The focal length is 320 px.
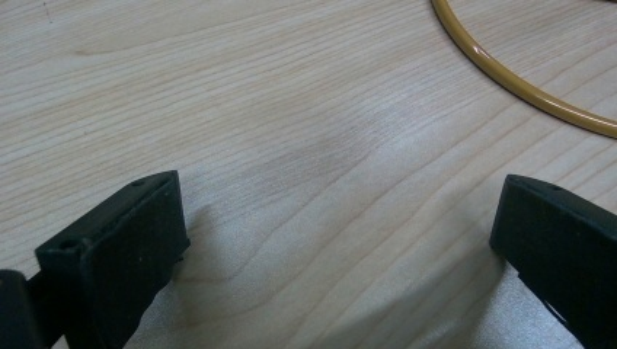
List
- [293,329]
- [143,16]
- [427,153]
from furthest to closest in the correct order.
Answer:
[143,16] → [427,153] → [293,329]

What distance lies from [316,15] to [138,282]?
12.1 cm

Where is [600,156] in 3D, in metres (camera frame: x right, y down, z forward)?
(0.101, -0.006, 0.108)

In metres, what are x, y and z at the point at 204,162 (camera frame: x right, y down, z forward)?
(-0.034, -0.004, 0.104)

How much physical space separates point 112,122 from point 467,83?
13.1 centimetres

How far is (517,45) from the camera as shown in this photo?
0.428ft

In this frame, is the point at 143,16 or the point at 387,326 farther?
the point at 143,16

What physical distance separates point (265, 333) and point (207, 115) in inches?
2.89

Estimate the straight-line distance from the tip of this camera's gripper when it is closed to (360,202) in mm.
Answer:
15

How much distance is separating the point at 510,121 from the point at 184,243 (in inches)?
4.61

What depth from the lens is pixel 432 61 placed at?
124mm

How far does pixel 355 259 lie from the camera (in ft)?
0.299

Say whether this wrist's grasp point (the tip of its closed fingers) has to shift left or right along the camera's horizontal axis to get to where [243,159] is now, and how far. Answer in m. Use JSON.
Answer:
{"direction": "left", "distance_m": 0.032}

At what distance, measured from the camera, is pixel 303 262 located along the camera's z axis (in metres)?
0.091

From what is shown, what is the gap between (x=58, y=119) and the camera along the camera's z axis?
0.110m

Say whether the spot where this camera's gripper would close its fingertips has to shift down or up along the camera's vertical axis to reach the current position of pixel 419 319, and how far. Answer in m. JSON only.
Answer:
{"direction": "down", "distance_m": 0.033}

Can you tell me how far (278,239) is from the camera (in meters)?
0.093

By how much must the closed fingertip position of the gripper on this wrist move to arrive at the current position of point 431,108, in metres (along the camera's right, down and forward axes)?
(0.035, -0.031, 0.002)

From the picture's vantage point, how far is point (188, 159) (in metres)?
0.104

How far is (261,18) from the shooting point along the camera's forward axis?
13.3cm

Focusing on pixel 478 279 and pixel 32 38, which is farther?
pixel 32 38

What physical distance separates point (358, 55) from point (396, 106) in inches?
1.08

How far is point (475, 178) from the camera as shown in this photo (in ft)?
0.337

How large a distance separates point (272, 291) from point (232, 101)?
0.068 m

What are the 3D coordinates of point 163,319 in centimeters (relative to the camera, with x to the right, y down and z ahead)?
(-3.7, 3.8, 8.1)

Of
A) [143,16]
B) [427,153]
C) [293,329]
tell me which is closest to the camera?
[293,329]

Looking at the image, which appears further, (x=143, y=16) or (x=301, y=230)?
(x=143, y=16)
